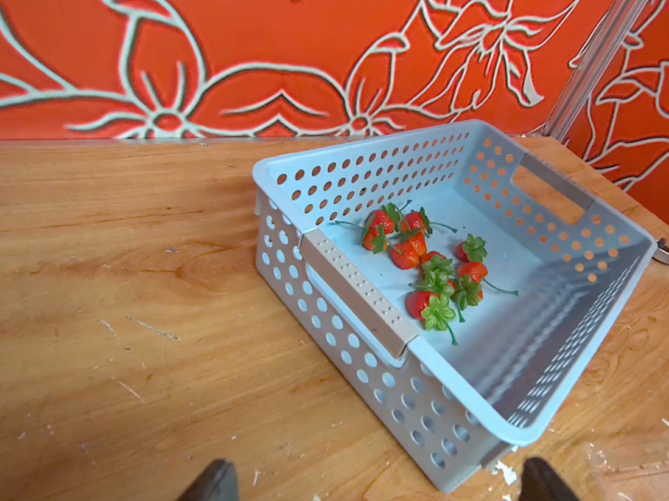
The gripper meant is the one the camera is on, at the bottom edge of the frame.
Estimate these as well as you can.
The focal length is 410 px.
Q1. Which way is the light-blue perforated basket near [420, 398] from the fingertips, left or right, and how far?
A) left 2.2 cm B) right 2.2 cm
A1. B

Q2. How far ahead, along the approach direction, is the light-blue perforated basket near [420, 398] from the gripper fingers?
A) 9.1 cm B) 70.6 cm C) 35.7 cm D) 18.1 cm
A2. A

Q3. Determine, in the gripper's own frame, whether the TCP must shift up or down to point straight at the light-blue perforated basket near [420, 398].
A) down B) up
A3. A

